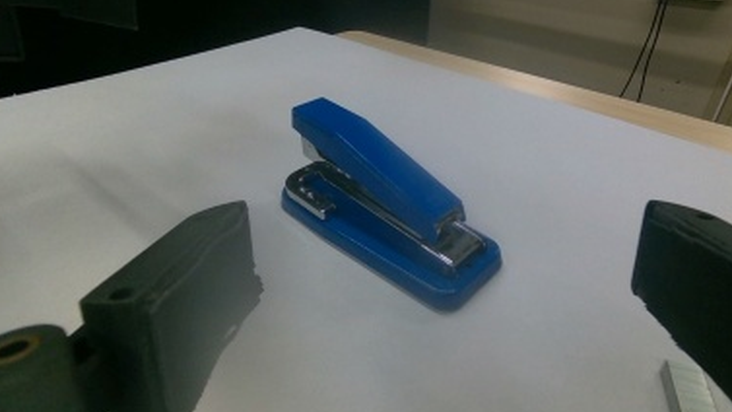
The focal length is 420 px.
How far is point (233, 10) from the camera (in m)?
0.851
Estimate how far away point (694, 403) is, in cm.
15.4
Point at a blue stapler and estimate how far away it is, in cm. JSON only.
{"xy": [367, 199], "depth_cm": 22.8}
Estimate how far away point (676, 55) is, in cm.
123.0
